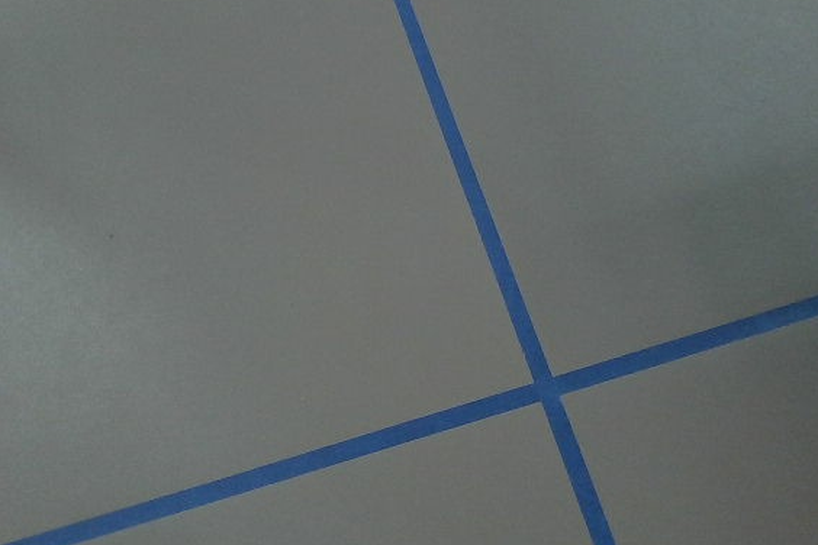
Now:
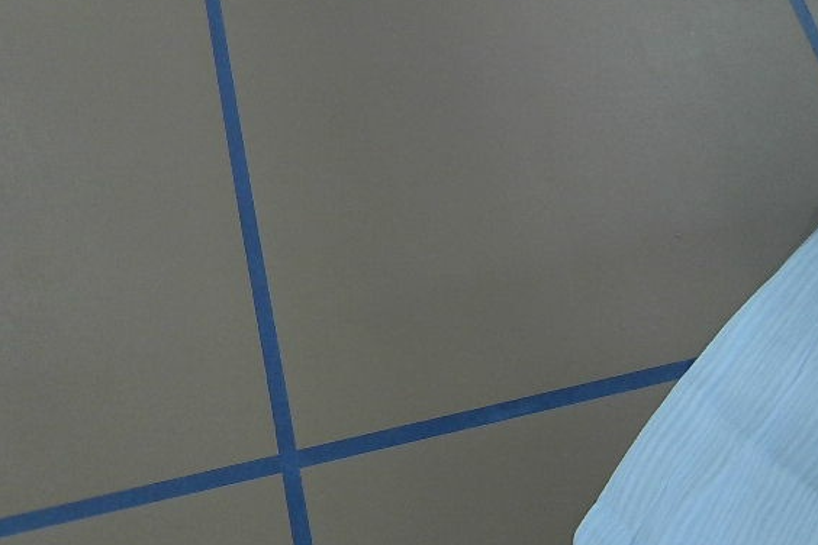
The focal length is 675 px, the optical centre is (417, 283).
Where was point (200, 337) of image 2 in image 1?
[430, 270]
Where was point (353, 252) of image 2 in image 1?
[576, 173]
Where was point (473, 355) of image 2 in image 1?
[728, 264]
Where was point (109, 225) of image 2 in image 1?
[319, 171]
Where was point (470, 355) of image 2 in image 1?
[725, 264]
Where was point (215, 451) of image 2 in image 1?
[465, 384]
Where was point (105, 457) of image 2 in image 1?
[349, 399]
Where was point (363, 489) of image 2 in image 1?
[634, 411]
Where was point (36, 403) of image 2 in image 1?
[271, 351]
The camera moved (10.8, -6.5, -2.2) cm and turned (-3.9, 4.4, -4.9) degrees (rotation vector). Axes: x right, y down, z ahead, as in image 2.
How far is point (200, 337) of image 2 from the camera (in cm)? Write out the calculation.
Match in image 1: (430, 270)
Lens distortion: small
Corrected for the turn = (430, 270) rotated by (3.9, -4.4, 4.9) degrees = (381, 223)
Shift in x = 381 - 200 = 181 px
Pixels from centre = 381 - 417 = -36 px
Depth = (focal length * move right - pixels from centre * move ahead) / shift = (675 * 10.8 - (-36) * (-2.2)) / 181 = (7290 - 79.2) / 181 = 7210.8 / 181 = 39.8 cm
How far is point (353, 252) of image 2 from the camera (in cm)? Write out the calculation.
Match in image 1: (576, 173)
Lens distortion: small
Corrected for the turn = (576, 173) rotated by (3.9, -4.4, 4.9) degrees = (535, 139)
Shift in x = 535 - 353 = 182 px
Pixels from centre = 535 - 417 = 118 px
Depth = (focal length * move right - pixels from centre * move ahead) / shift = (675 * 10.8 - 118 * (-2.2)) / 182 = (7290 - (-259.6)) / 182 = 7549.6 / 182 = 41.5 cm
